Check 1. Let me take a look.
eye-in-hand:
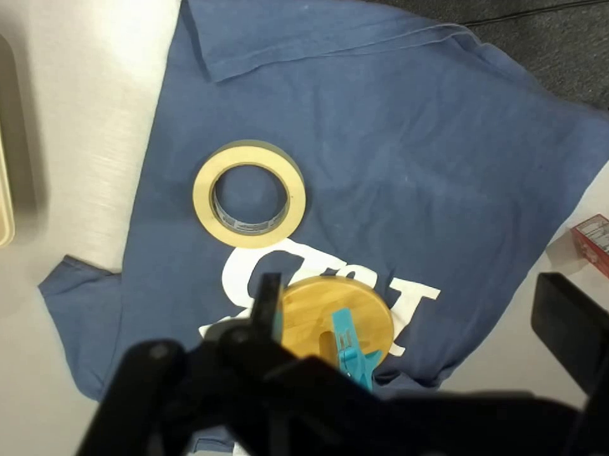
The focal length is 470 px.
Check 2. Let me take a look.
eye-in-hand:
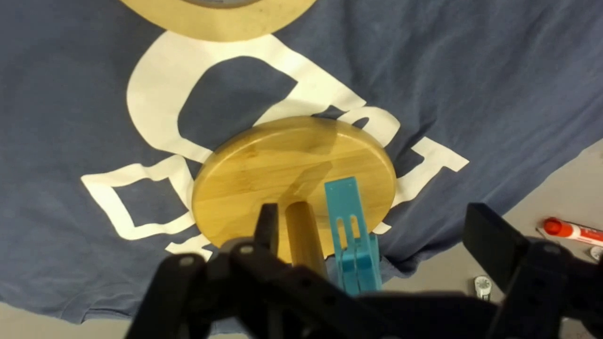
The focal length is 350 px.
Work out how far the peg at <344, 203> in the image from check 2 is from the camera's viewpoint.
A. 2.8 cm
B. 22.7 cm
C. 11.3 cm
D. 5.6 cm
B. 22.7 cm
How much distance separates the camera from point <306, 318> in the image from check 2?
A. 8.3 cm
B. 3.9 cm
A. 8.3 cm
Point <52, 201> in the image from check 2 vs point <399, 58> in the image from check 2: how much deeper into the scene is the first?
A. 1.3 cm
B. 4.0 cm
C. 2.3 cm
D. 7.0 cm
B. 4.0 cm
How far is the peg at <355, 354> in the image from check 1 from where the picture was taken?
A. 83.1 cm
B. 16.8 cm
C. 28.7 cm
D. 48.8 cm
D. 48.8 cm
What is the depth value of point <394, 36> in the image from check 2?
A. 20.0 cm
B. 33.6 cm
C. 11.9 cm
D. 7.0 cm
A. 20.0 cm
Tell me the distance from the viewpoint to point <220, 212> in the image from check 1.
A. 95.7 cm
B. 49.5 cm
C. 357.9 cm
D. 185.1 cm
B. 49.5 cm
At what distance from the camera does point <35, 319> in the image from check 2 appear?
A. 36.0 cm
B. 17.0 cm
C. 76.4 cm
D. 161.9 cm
A. 36.0 cm
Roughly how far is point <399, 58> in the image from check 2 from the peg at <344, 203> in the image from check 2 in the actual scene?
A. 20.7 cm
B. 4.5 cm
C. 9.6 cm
C. 9.6 cm
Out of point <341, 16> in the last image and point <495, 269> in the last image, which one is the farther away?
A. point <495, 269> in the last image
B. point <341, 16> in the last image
B. point <341, 16> in the last image
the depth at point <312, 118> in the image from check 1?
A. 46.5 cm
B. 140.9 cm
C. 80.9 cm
A. 46.5 cm
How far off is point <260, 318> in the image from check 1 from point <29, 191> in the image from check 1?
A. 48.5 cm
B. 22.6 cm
A. 48.5 cm
